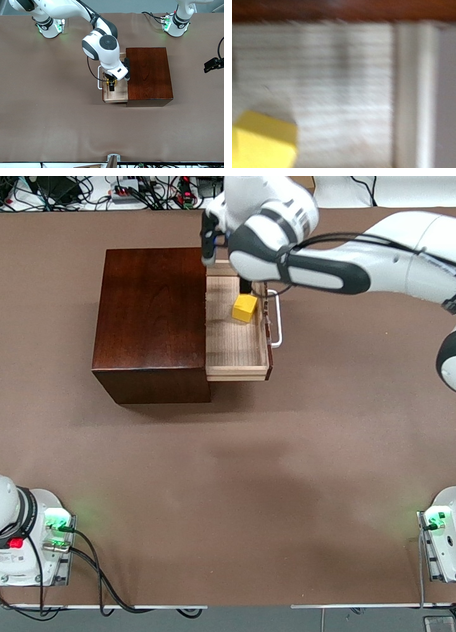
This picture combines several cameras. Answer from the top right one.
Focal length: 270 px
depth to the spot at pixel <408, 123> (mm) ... 225
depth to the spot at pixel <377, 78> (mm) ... 249
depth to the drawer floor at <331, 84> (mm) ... 243
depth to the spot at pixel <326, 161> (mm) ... 252
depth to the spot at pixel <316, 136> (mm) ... 247
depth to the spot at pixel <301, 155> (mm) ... 248
